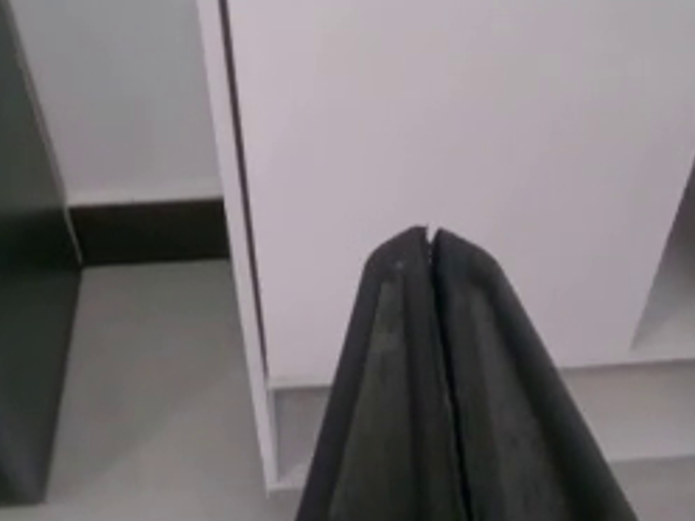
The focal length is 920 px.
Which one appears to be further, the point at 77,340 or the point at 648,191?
the point at 77,340

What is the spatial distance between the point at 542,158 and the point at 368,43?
0.355 ft

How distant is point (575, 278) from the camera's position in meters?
0.504

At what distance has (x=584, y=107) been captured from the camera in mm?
421

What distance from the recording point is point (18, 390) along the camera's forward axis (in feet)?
1.903

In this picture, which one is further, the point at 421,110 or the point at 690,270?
the point at 690,270

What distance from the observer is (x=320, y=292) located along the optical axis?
49.0 centimetres

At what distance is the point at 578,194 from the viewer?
0.460m

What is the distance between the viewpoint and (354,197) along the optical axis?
44.7 centimetres

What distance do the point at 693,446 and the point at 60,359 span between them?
45.6 cm

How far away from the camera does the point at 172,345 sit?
695mm

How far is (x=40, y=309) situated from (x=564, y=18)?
0.414 meters

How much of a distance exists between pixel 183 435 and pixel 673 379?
0.353 meters

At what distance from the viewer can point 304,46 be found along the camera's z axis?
1.265 ft

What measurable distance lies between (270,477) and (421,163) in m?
0.262

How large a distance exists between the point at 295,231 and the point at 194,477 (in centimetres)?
24.9

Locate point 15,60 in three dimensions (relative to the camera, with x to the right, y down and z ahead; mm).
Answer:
(-218, -131, 611)

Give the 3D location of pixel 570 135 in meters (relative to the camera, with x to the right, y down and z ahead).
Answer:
(0.105, -0.058, 0.433)

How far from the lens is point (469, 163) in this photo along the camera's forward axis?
0.438 meters

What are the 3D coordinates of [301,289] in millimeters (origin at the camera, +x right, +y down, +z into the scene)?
(-24, 16, 487)

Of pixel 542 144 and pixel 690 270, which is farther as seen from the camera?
pixel 690 270
